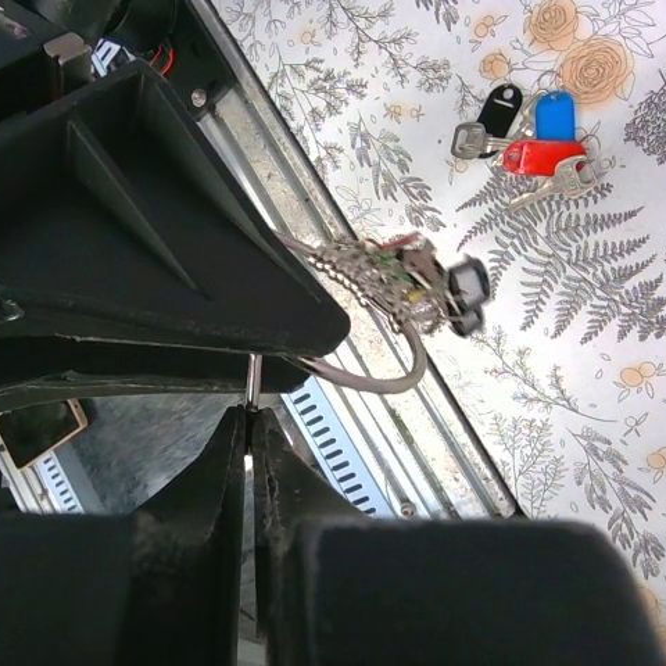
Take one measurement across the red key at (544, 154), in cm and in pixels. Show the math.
Physical span ≈ 2.2 cm
Edge pixels: (544, 140), (544, 175)
Span in the image = 175 - 140 = 35 px
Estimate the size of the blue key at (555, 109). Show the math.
Physical span ≈ 3.0 cm
Edge pixels: (555, 92), (555, 140)
Span in the image = 140 - 92 = 48 px
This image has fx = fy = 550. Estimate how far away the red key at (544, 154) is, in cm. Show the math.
Distance from the camera = focal length × physical span / span in the image = 550 × 2.2 / 35 = 34.6 cm
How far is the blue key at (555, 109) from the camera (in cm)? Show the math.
Distance from the camera = focal length × physical span / span in the image = 550 × 3.0 / 48 = 34.4 cm
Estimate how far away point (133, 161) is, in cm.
12.9
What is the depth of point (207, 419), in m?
0.540
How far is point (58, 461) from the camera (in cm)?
67.4
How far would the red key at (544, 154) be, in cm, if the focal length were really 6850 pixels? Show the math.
Distance from the camera = focal length × physical span / span in the image = 6850 × 2.2 / 35 = 430.6 cm
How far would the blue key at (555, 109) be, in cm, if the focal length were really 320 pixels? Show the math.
Distance from the camera = focal length × physical span / span in the image = 320 × 3.0 / 48 = 20.0 cm
